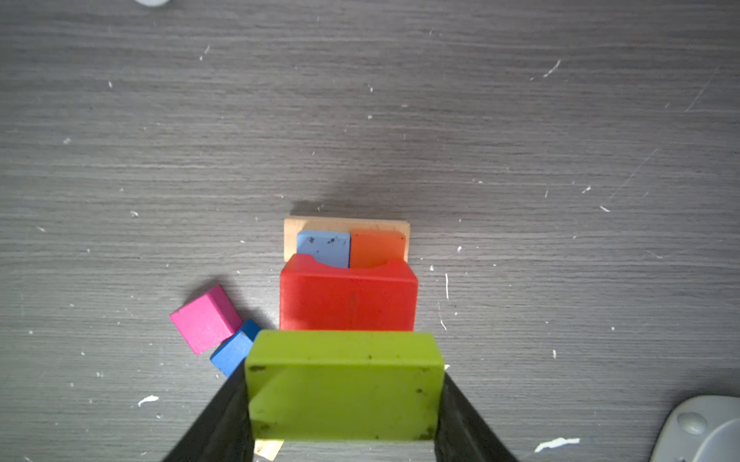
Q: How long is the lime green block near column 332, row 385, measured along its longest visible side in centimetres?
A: 5.7cm
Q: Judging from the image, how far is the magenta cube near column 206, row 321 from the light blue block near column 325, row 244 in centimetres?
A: 9.1cm
